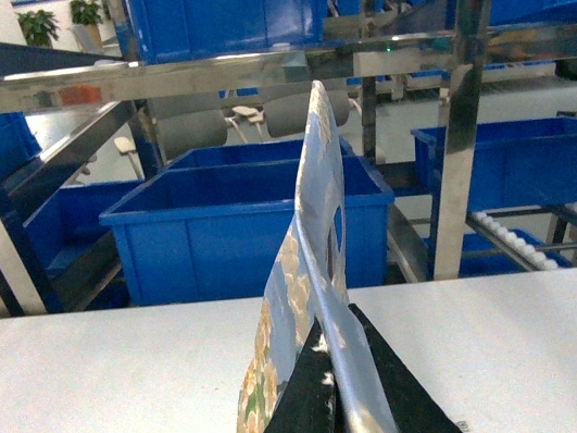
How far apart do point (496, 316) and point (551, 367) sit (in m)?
0.094

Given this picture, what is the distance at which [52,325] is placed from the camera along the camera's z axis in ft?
2.141

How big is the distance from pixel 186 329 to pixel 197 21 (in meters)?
0.505

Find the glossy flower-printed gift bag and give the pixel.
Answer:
(315, 268)

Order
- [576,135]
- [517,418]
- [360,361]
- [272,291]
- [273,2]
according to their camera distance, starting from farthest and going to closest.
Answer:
1. [576,135]
2. [273,2]
3. [517,418]
4. [272,291]
5. [360,361]

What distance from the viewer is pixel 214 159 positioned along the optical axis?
4.255 feet

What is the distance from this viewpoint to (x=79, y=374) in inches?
22.42

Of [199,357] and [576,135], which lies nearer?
[199,357]

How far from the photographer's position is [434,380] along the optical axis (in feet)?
1.632

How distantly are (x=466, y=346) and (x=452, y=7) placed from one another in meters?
0.403

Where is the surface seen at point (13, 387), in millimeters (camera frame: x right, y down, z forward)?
(-349, 218, 560)

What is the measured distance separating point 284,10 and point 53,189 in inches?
21.69

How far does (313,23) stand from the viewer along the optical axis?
0.745 meters

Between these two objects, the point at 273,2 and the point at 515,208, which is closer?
the point at 273,2

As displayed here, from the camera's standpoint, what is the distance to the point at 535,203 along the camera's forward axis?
1033mm

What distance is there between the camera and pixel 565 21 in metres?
0.496

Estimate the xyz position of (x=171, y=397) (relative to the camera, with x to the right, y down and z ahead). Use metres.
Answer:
(-0.139, 0.215, 0.519)

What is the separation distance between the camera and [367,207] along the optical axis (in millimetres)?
677
